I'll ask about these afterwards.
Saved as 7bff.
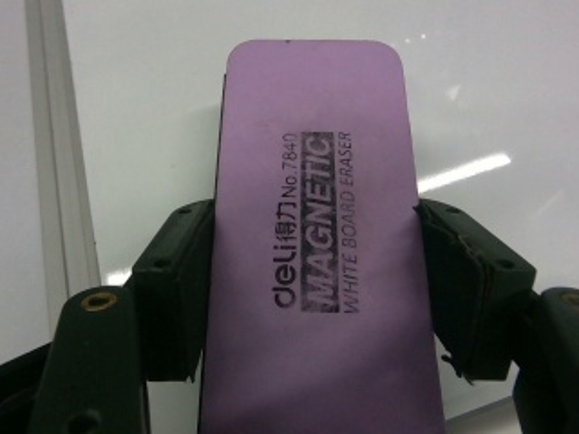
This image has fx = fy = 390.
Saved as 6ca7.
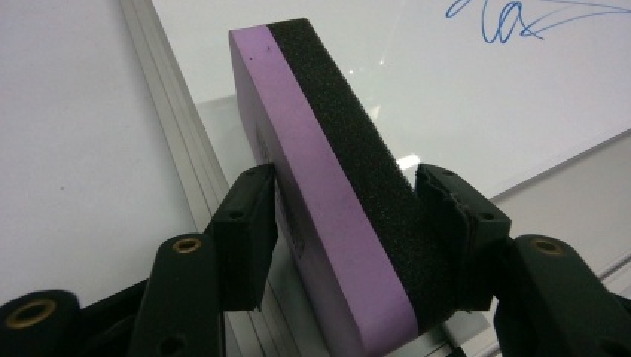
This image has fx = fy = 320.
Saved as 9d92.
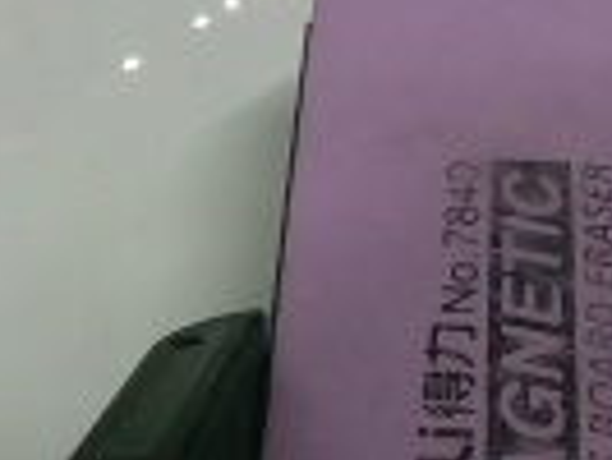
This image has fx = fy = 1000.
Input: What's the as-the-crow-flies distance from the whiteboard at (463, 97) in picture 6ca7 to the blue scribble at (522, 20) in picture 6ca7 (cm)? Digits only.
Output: 9.7
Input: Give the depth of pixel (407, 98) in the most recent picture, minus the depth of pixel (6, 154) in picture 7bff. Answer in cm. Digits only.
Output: -5.6
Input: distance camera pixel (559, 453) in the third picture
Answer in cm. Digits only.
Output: 8.2
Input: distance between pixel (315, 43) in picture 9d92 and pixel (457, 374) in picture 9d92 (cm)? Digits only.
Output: 4.1
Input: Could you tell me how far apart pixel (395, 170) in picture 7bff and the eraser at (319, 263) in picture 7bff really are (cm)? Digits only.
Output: 2.8
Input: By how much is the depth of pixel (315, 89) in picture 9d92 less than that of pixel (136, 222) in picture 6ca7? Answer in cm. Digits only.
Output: 2.6
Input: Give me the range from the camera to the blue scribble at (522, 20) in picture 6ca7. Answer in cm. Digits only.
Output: 22.0
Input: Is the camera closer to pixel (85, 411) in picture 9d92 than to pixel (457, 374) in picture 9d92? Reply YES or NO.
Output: NO
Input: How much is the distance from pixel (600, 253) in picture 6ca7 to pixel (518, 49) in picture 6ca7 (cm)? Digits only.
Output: 13.1
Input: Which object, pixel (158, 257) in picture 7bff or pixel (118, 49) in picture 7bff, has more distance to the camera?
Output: pixel (118, 49) in picture 7bff
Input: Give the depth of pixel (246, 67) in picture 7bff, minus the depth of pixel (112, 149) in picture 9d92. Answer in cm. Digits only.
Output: -5.2
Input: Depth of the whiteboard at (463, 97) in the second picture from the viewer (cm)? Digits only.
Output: 17.9
